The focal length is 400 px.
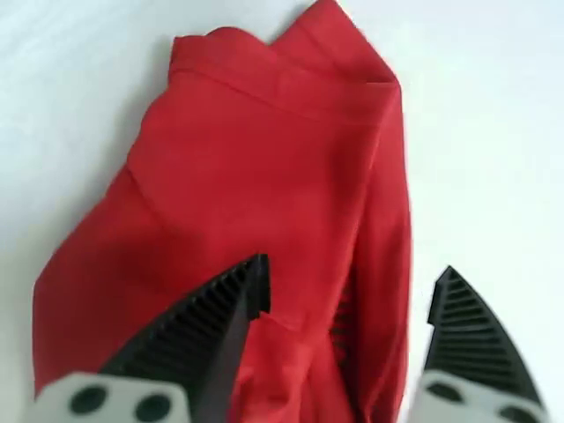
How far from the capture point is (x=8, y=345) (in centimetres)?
15.7

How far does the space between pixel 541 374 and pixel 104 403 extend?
7.97 inches

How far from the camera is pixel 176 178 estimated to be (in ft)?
0.536

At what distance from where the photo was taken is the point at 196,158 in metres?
0.169

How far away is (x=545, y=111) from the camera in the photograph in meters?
0.199

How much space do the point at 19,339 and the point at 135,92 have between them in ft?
0.363

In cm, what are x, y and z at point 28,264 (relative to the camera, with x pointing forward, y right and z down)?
(16.0, -10.5, 2.1)

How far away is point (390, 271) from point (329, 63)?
0.327ft

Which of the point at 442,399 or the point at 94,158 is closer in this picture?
the point at 442,399

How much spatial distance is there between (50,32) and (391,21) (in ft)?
0.495

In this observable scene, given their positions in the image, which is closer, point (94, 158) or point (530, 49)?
point (94, 158)

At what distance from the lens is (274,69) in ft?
0.581

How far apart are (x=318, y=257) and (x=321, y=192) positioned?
29 millimetres

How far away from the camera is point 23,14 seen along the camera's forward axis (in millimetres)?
164

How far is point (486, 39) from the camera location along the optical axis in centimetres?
19.6

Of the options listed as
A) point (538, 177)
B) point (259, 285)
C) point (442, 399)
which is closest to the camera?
point (442, 399)

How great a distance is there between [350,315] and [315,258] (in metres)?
0.035

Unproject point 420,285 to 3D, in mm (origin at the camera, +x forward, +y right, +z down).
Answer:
(186, 61, 35)

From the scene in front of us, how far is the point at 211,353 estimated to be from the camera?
0.089 meters

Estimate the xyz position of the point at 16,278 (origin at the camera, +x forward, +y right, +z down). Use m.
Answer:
(0.159, -0.109, 0.026)

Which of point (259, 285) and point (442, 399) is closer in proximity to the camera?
point (442, 399)

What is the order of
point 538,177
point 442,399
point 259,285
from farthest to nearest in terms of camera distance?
point 538,177 → point 259,285 → point 442,399

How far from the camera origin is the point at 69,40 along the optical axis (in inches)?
6.53
